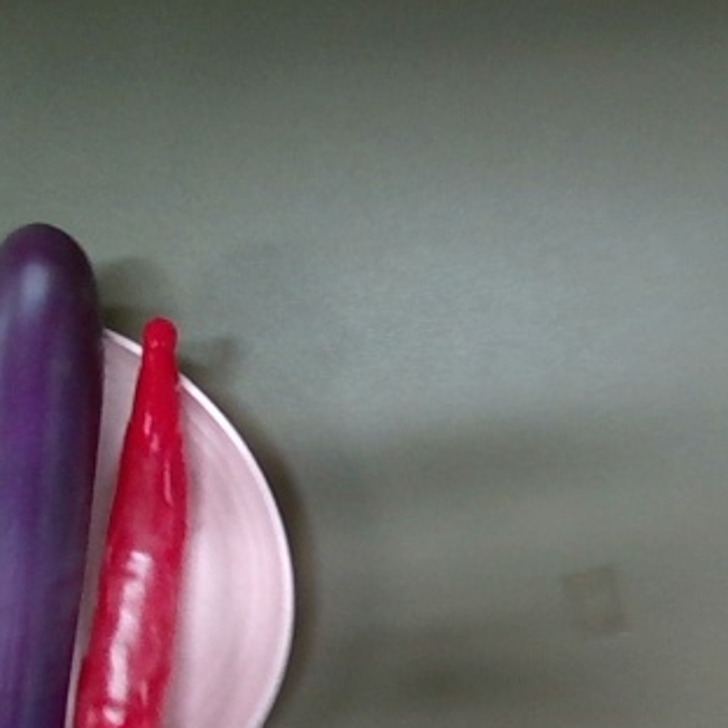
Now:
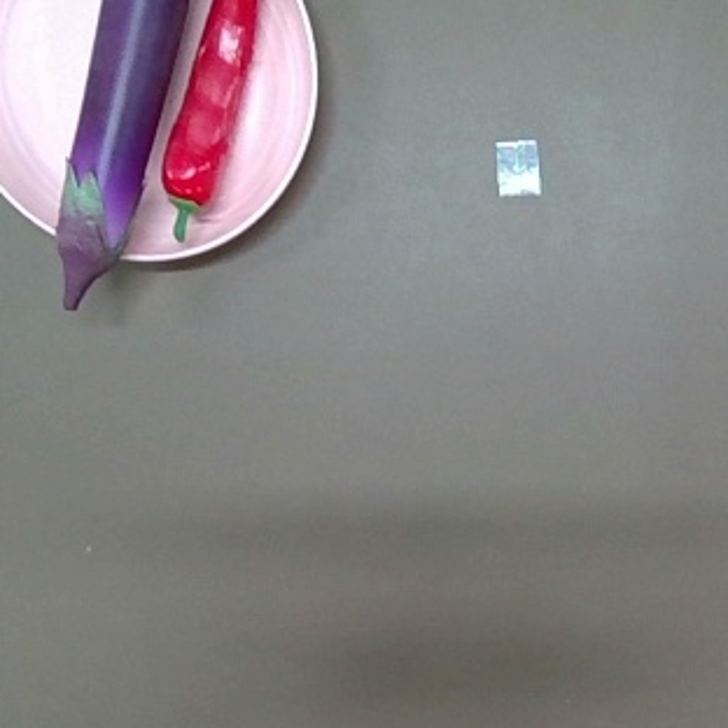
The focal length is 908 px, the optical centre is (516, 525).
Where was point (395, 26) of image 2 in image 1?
[386, 436]
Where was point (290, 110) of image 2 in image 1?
[254, 586]
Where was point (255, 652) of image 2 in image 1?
out of view
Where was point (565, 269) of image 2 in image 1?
[678, 715]
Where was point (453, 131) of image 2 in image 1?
[492, 563]
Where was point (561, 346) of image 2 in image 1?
out of view
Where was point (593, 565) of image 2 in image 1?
out of view
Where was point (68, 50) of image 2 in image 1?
out of view
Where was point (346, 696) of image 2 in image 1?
out of view
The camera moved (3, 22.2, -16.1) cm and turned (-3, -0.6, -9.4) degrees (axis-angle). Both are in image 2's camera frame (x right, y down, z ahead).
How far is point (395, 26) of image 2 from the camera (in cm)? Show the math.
In image 1: (386, 436)
Lens distortion: small
Without the rotation = (386, 436) rotated by (3, 0.6, 9.4) degrees = (415, 369)
Parallax in y = 369 - 26 = 343 px
Pixels from centre = 369 - 525 = -156 px
Depth = (focal length * move down - pixels from centre * move ahead) / parallax = (908 * 22.2 - (-156) * (-16.1)) / 343 = (20157.6 - 2511.6) / 343 = 17646 / 343 = 51.4 cm
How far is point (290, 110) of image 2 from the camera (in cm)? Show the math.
In image 1: (254, 586)
Lens distortion: small
Without the rotation = (254, 586) rotated by (3, 0.6, 9.4) degrees = (262, 496)
Parallax in y = 496 - 110 = 386 px
Pixels from centre = 496 - 525 = -29 px
Depth = (focal length * move down - pixels from centre * move ahead) / parallax = (908 * 22.2 - (-29) * (-16.1)) / 386 = (20157.6 - 466.9) / 386 = 19690.7 / 386 = 51.0 cm
